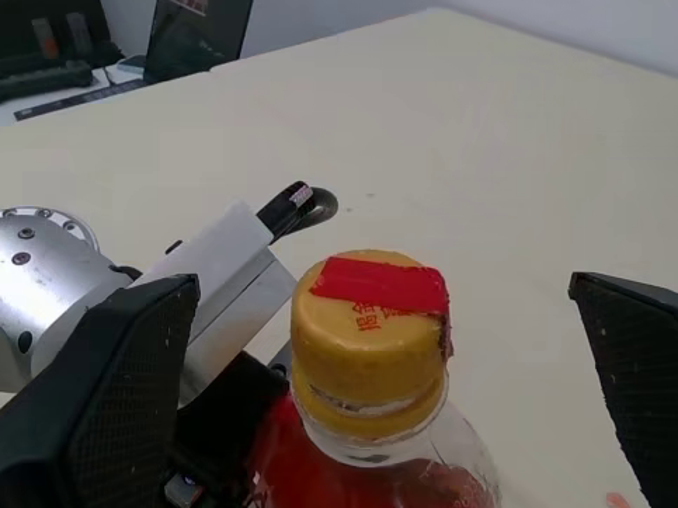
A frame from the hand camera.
What's the camera-distance offset of point (x=274, y=202) beyond point (x=647, y=358)? I need it in centimetres.
Answer:
6.9 centimeters
What's the camera depth reading for point (x=492, y=504)? I need it in centimetres.
Answer:
12.3 centimeters
Check whether point (x=205, y=30) lies at a greater depth than point (x=86, y=247). Write 1 for yes and 0 for no.
Answer:
1
Point (x=184, y=10): less than 180 centimeters from camera? Write 1 for yes and 0 for no.
Answer:
1
If you measured straight from point (x=441, y=383) to point (x=647, y=358) with a ruler, what would you get? I need it in centimetres.
Answer:
3.2 centimeters
